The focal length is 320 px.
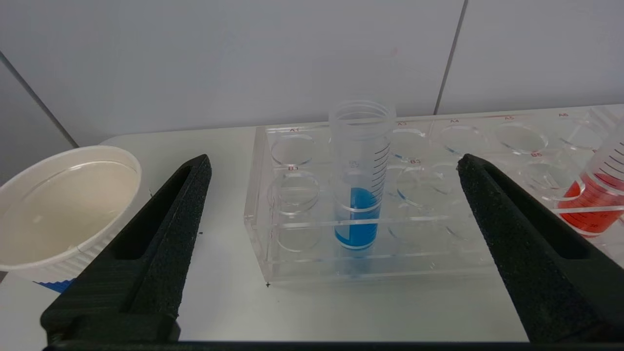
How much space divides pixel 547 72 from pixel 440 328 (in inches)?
11.14

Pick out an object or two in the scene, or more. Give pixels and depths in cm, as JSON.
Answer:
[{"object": "blue-and-white paper cup", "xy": [58, 209], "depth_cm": 19.1}]

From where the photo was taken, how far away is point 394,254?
0.668 feet

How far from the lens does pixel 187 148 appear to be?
0.334 meters

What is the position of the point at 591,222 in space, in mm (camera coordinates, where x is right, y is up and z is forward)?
(168, -29, 185)

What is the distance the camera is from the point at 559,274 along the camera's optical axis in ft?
0.226

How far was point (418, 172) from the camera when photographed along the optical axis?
0.892ft

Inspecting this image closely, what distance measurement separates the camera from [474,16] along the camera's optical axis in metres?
0.271

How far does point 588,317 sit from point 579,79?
371mm

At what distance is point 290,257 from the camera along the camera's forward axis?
22.4cm

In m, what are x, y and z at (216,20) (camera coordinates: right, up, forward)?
(-0.078, 0.129, 0.264)

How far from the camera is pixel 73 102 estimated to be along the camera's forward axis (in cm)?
31.9

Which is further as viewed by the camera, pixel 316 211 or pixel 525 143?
pixel 525 143

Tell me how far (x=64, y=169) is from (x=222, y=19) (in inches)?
6.52

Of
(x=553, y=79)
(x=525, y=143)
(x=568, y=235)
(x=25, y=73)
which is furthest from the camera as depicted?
(x=553, y=79)

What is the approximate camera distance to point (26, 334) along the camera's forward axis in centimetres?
21.2

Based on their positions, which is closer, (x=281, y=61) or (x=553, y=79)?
(x=281, y=61)

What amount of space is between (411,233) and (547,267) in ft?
0.502
